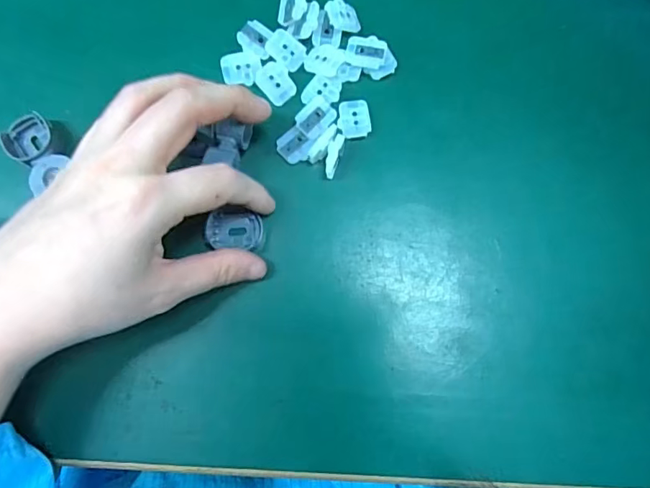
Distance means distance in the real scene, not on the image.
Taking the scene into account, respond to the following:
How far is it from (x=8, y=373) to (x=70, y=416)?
6.4 centimetres

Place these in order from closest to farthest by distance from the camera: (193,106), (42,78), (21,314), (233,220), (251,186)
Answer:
(21,314), (193,106), (251,186), (233,220), (42,78)

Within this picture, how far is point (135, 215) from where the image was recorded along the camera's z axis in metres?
0.186

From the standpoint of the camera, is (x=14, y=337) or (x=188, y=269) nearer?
(x=14, y=337)

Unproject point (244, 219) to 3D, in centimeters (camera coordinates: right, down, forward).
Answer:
(-4.2, -1.3, 25.0)

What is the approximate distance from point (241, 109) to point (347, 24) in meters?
0.092

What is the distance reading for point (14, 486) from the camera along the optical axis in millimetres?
206

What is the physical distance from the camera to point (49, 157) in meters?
0.245

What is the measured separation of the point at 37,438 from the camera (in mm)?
233

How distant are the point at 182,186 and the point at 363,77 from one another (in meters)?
0.128

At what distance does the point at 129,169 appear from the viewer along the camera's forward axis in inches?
7.59

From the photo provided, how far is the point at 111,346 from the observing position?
9.46 inches

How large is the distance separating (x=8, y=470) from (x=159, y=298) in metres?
0.094

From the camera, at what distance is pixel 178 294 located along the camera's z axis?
212 millimetres

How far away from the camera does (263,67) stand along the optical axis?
0.263 metres

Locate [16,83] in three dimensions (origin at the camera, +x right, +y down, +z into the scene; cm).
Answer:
(-18.0, -9.4, 27.7)

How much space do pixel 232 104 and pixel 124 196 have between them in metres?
0.065

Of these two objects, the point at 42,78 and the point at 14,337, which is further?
the point at 42,78

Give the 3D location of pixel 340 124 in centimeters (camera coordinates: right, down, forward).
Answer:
(0.8, -6.5, 25.7)

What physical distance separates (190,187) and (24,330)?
82 millimetres

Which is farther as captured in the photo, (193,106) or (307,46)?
(307,46)

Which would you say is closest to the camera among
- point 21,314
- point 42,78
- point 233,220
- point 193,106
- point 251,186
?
point 21,314

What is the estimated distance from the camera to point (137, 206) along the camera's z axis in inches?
7.34
